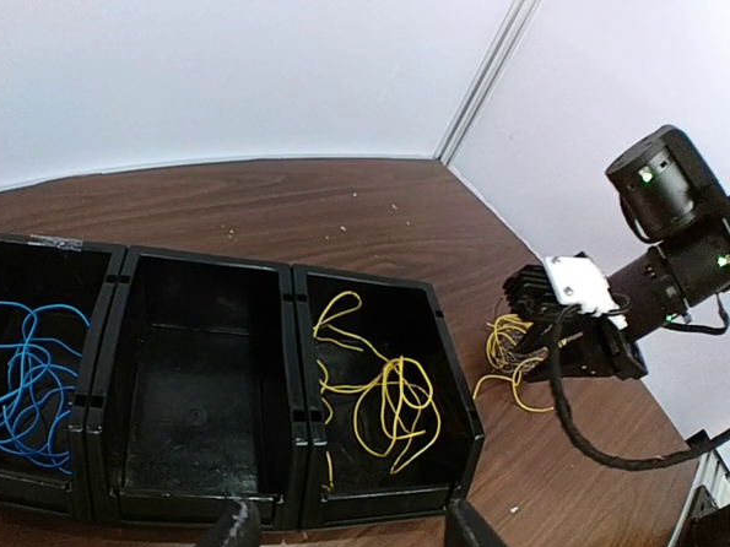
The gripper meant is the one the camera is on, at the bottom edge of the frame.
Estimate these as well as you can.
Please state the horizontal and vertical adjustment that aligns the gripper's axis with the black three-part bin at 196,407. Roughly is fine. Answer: Left: 11cm and down: 10cm.
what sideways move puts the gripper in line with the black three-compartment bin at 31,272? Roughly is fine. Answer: Left: 24cm.
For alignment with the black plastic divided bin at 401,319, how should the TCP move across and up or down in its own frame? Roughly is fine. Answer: Right: 4cm and down: 7cm.
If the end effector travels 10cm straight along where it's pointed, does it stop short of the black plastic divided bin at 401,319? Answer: Yes.
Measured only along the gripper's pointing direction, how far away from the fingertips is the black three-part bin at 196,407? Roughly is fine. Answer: 16cm.
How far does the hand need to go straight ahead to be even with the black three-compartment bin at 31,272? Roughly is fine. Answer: 17cm.
